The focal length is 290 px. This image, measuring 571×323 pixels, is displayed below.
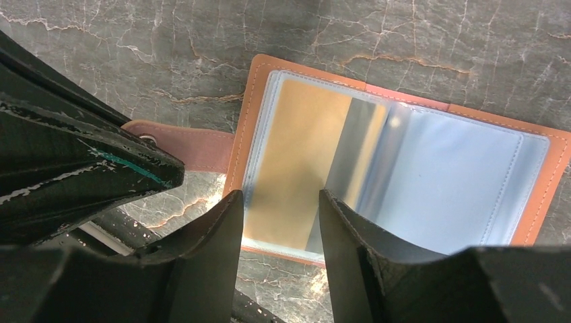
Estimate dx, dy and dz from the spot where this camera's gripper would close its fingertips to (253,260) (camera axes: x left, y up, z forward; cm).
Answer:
(1.7, -4.2, 2.7)

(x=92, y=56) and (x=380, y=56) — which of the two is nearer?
(x=380, y=56)

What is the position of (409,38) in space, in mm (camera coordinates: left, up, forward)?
(-63, 63, 146)

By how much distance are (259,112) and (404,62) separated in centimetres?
7.8

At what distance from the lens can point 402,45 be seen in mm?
147

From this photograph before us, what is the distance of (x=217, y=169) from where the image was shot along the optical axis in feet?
0.497

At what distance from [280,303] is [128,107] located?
0.501 feet

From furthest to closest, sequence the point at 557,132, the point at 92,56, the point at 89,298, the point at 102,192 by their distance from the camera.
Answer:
the point at 92,56, the point at 557,132, the point at 102,192, the point at 89,298

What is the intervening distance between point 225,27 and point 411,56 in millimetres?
102

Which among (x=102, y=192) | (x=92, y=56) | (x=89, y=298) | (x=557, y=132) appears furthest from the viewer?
(x=92, y=56)

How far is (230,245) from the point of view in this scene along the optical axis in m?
0.105

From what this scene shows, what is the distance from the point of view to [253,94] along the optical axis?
0.145 m

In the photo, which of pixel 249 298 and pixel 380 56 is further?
pixel 249 298

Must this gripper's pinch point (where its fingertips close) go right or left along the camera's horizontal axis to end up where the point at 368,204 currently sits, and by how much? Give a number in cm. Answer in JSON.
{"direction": "right", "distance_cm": 4.6}

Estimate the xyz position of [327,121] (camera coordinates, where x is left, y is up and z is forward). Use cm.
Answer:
(-2.2, 2.1, 14.7)

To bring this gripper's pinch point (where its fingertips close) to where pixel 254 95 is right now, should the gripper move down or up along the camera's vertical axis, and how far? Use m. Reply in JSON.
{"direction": "up", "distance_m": 0.050}

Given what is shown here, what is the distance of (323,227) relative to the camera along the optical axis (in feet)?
0.418

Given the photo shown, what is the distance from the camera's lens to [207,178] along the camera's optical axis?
176 millimetres

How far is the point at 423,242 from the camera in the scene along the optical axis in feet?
0.498

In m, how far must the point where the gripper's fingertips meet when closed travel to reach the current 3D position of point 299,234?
0.026

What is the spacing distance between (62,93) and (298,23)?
4.50 inches

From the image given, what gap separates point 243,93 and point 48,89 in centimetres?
9.4

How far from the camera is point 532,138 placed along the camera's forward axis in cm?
14.1

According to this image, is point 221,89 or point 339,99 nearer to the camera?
point 339,99

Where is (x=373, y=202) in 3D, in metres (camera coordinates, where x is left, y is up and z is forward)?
(-0.047, -0.021, 0.153)

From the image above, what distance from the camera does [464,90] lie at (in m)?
0.145
